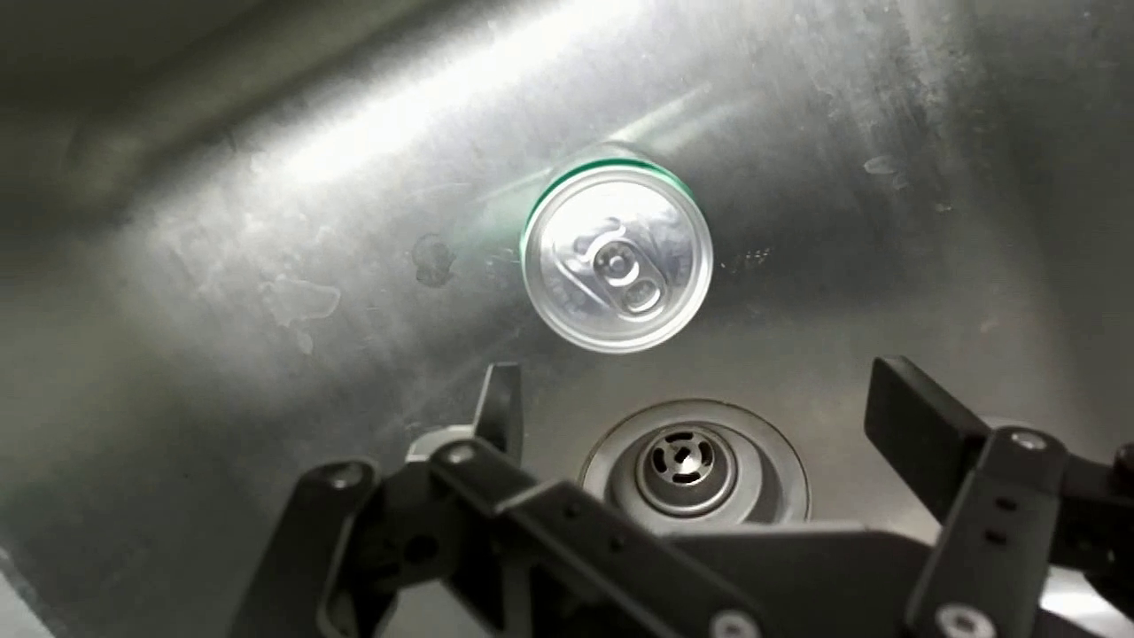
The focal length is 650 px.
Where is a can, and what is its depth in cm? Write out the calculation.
Position in the image: (616, 242)
Edges: (530, 298), (701, 212)
Apparent span = √((701 - 530)² + (298 - 212)²) = 191 px
Real span ≈ 8.0 cm
Distance = focal length · real span / apparent span = 650 · 8.0 / 191 = 27.2 cm
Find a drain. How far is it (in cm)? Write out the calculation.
Position in the image: (695, 463)
Edges: (584, 471), (796, 457)
Apparent span = √((796 - 584)² + (471 - 457)²) = 212 px
Real span ≈ 10.4 cm
Distance = focal length · real span / apparent span = 650 · 10.4 / 212 = 31.9 cm
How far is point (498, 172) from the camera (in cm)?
27.9
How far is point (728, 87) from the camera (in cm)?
26.5
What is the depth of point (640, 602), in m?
0.07
